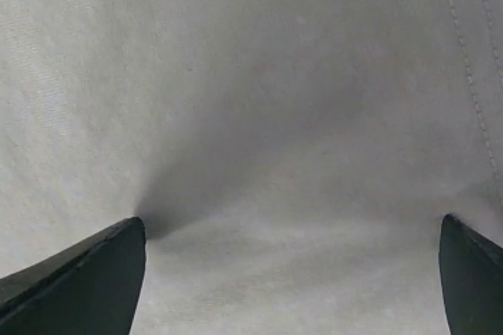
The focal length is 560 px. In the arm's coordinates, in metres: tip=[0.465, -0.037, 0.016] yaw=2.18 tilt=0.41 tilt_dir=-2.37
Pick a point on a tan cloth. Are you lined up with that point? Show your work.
Tan cloth: at (286, 45)
Going straight down, the gripper lands at: (289, 229)
Error right in the image: about 0.000 m
Error up in the image: about 0.050 m
Image right, in the arm's axes = (cos(yaw), sin(yaw)) = (cos(2.18), sin(2.18)) = (-0.572, 0.820)
Image up, in the arm's axes = (-sin(yaw), cos(yaw)) = (-0.820, -0.572)
Move = error right * image right + error up * image up = 0.000 * (-0.572, 0.820) + 0.050 * (-0.820, -0.572) = (-0.041, -0.029) m
Target = tip + move = (0.465, -0.037) + (-0.041, -0.029) = (0.424, -0.066) m
Distance to move = sqrt((-0.041)^2 + (-0.029)^2) = 0.050 m
Lined up (within 0.02 m)? 0.050 >= 0.02, so no
